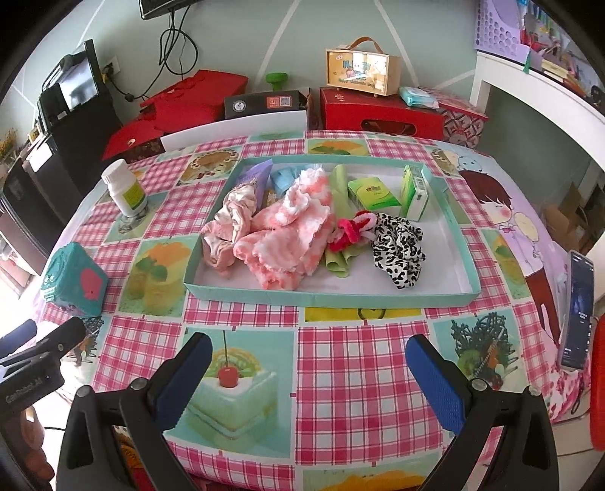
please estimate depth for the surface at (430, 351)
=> Close to 83 millimeters.
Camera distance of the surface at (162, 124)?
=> It's about 455 millimeters away.
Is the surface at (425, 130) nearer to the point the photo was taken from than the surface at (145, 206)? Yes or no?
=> no
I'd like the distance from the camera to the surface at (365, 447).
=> It's about 136 millimeters away.
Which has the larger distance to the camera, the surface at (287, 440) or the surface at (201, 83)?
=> The surface at (201, 83) sits farther back.
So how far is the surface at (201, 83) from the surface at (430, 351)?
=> 801 millimeters
